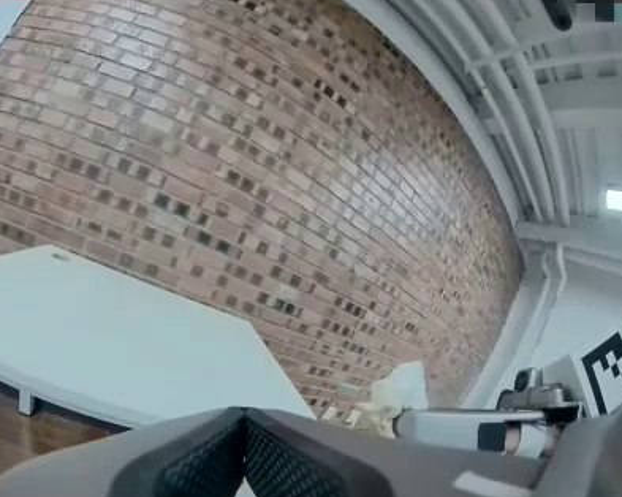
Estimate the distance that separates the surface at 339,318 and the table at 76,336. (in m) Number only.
1.055
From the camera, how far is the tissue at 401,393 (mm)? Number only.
158
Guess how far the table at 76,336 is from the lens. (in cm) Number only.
24.7
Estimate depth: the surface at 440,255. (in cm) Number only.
152.3
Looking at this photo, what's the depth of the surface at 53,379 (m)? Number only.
0.149
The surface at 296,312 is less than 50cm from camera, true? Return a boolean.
False
